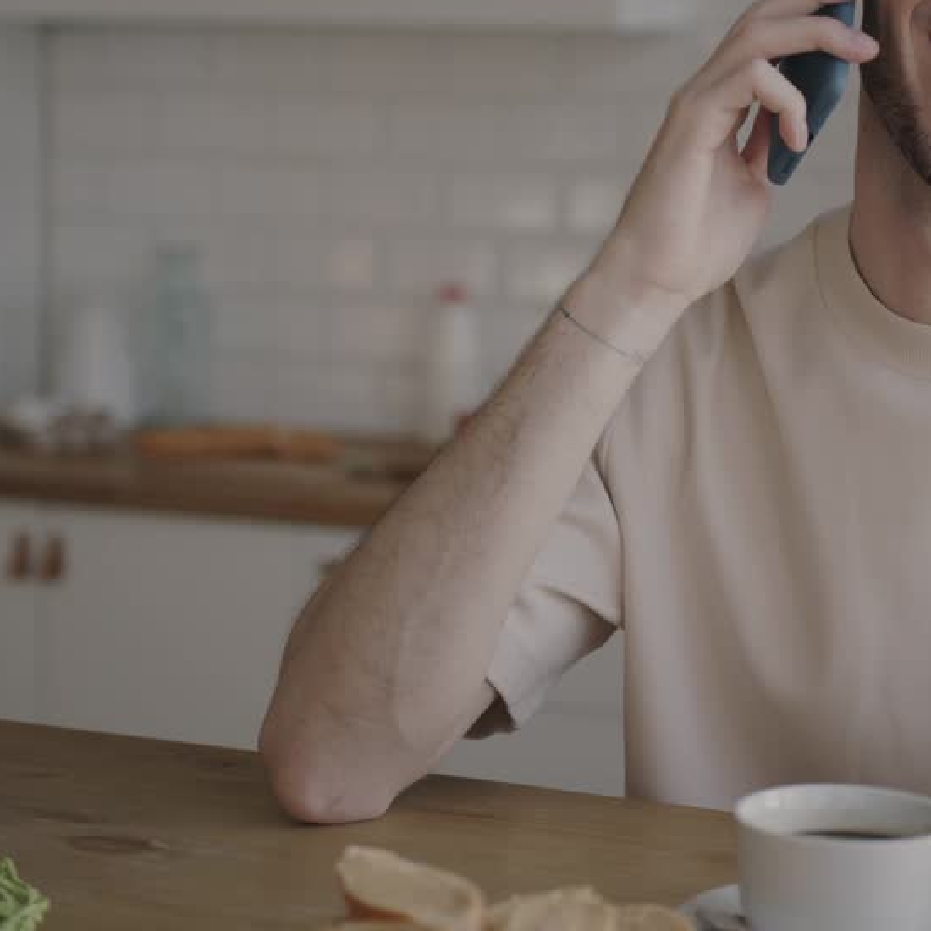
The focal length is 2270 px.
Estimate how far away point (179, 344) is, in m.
4.148
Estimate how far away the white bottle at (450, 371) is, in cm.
390.4
